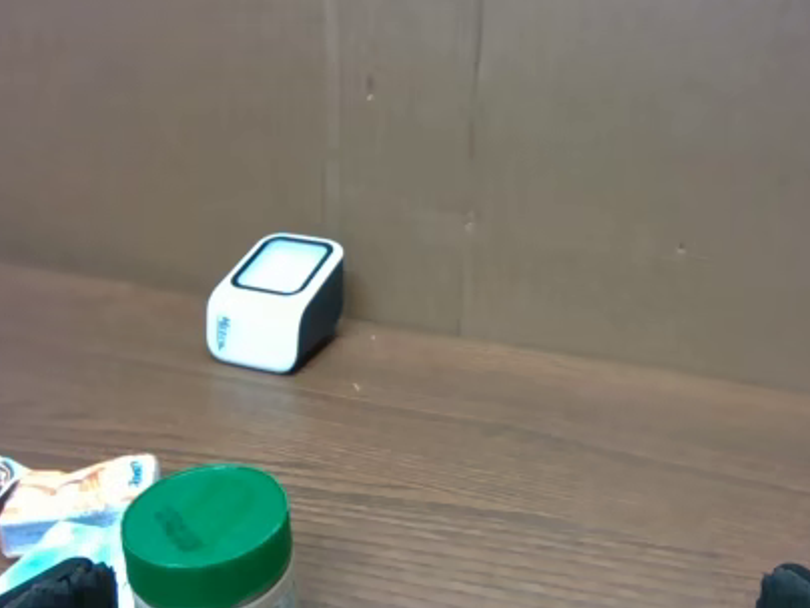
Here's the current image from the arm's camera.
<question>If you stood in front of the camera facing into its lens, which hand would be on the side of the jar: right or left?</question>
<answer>right</answer>
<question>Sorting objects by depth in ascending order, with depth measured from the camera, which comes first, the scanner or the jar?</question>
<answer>the jar</answer>
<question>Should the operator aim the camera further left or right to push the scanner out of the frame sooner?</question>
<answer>right</answer>
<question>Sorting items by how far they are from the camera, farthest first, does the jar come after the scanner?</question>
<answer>yes</answer>
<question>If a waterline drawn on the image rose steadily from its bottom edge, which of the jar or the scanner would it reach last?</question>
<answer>the scanner</answer>
